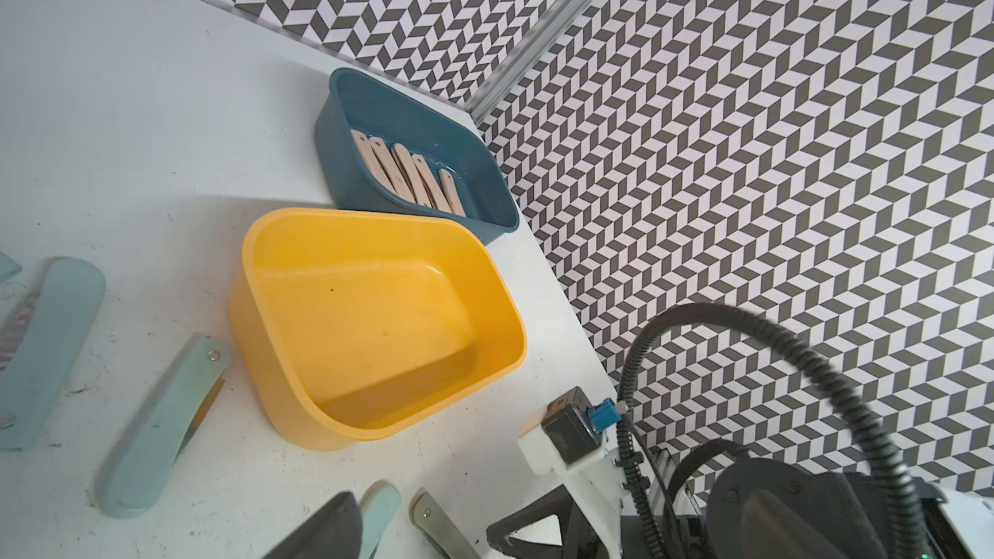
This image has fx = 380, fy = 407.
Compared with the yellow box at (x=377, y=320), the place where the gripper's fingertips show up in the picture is lower.
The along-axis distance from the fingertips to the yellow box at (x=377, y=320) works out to 10in.
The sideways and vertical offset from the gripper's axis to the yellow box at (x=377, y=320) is 6in left and 4in down.
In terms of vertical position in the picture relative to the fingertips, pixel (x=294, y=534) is further down.
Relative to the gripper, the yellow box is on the left.
